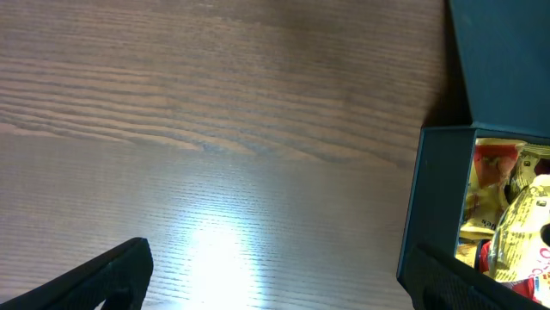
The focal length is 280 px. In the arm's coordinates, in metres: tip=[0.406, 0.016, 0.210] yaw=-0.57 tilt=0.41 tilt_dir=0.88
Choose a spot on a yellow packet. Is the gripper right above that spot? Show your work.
Yellow packet: at (518, 251)
Going straight down, the gripper lands at: (266, 175)
Gap right in the image ≈ 0.234 m
Gap up in the image ≈ -0.063 m
Image right, in the arm's axes = (cos(yaw), sin(yaw)) = (cos(-0.57), sin(-0.57)) = (0.842, -0.540)
Image up, in the arm's axes = (-sin(yaw), cos(yaw)) = (0.540, 0.842)
Move = gap right × image right + gap up × image up = 0.234 × (0.842, -0.540) + (-0.063) × (0.540, 0.842) = (0.163, -0.179) m
Target = tip + move = (0.406, 0.016) + (0.163, -0.179) = (0.569, -0.163) m
Length of the move = √(0.163² + (-0.179)²) = 0.242 m
Lined up (within 0.02 m)? 0.242 ≥ 0.02, so no
